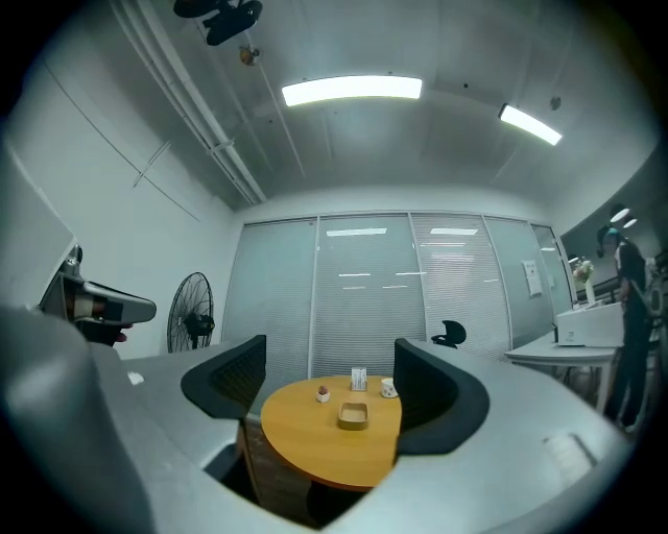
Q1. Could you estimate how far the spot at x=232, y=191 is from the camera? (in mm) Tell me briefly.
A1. Along the camera's viewing axis, the spot at x=232, y=191 is 2087 mm out.

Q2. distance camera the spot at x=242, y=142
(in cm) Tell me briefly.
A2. From where the picture was taken, the spot at x=242, y=142 is about 177.6 cm away.

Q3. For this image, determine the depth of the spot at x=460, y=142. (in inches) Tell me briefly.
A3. Along the camera's viewing axis, the spot at x=460, y=142 is 62.1 in out.

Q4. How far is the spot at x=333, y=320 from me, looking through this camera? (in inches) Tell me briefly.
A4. The spot at x=333, y=320 is at a depth of 55.1 in.

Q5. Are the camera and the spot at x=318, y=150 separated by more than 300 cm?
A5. nope

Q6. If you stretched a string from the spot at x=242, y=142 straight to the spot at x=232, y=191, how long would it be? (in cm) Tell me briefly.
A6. The distance separating the spot at x=242, y=142 and the spot at x=232, y=191 is roughly 76.0 cm.

